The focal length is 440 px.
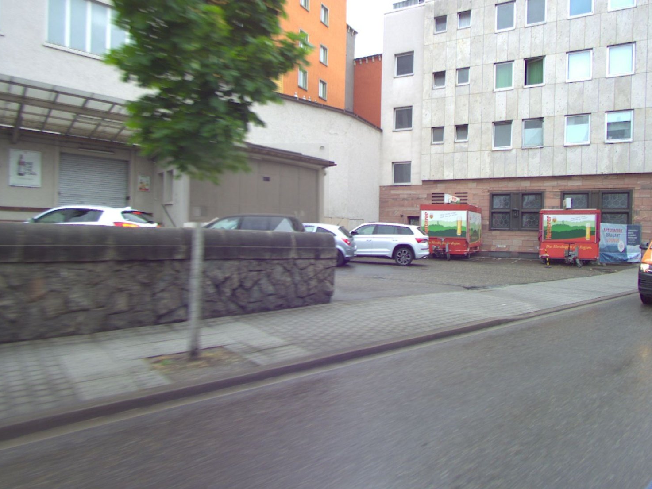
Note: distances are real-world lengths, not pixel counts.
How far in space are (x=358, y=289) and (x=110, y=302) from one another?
17.5ft

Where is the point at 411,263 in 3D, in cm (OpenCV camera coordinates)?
(351, 74, 1793)

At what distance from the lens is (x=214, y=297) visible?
695 centimetres

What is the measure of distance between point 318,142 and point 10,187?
13700 mm

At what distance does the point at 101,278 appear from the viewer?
19.4 ft

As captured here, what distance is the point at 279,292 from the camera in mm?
7725

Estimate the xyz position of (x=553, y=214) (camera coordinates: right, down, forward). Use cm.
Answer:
(1065, -136, 2024)

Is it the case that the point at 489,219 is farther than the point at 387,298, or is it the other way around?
the point at 489,219

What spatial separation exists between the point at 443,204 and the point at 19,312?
19754 mm

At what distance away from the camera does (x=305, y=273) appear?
8.04 meters

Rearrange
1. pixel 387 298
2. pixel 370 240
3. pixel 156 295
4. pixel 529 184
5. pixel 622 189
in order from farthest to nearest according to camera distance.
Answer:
pixel 529 184 → pixel 622 189 → pixel 370 240 → pixel 387 298 → pixel 156 295

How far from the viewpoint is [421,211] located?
2282 cm

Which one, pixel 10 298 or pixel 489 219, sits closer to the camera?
pixel 10 298

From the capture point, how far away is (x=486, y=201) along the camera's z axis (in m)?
25.5

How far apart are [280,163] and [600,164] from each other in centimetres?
1663

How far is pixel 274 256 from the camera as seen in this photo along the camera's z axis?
762cm

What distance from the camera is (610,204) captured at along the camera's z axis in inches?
892

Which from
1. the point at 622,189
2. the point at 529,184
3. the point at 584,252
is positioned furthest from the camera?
the point at 529,184

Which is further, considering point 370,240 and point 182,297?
point 370,240

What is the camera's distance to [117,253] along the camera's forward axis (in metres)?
6.05

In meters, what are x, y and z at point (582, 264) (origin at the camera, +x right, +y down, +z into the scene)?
(11.50, 0.89, 19.44)

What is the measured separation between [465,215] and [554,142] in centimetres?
686

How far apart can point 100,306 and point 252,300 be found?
7.48 ft
